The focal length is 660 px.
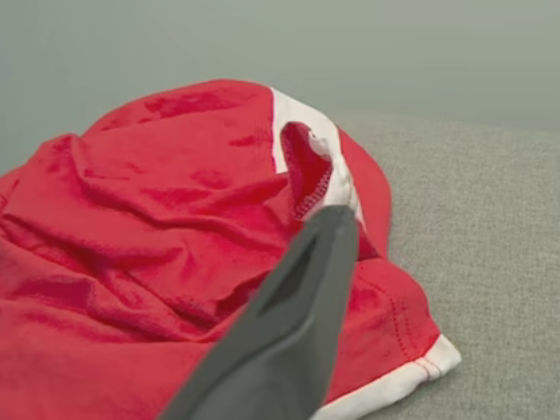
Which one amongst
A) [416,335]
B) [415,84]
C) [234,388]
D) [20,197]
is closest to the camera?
[234,388]

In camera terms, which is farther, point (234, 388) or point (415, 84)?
point (415, 84)

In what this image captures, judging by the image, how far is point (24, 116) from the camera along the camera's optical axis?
3.194 feet

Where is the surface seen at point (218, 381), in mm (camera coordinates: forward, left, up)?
(78, 6, -19)

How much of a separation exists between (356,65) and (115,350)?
1.923 ft

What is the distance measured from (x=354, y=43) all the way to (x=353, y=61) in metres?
0.022

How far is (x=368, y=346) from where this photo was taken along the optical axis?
246 mm

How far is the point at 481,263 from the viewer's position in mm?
312

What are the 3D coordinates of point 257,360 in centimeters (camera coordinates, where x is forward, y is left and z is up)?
(8.0, 0.2, -1.7)

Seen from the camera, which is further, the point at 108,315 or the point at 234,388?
the point at 108,315

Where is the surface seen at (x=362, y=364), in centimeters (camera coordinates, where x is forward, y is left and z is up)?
(24.4, -3.0, -5.7)

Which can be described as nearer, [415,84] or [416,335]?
[416,335]

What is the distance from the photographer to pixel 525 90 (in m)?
0.731

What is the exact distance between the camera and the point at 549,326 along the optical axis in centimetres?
26.9

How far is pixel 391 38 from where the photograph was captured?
756 millimetres

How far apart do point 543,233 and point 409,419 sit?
0.461 feet

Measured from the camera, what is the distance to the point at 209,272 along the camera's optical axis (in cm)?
29.6

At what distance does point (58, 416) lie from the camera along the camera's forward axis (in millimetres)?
254

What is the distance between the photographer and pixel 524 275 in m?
0.301

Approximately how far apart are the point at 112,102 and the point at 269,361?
34.53 inches

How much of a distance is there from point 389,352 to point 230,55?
0.639m

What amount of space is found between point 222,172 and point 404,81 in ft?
1.571

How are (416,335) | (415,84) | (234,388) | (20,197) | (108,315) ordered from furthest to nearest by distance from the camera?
(415,84)
(20,197)
(108,315)
(416,335)
(234,388)
